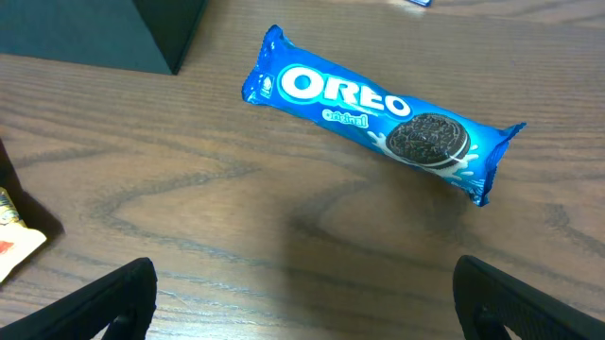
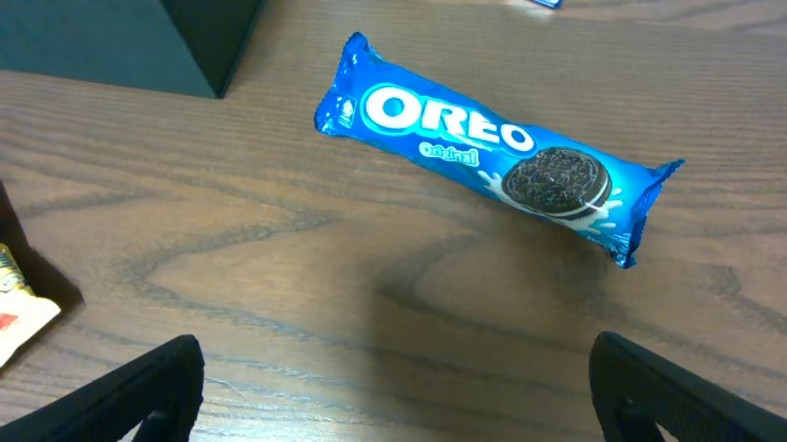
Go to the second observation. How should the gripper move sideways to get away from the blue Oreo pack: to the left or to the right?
left
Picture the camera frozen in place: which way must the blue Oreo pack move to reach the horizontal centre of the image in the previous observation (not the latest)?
left
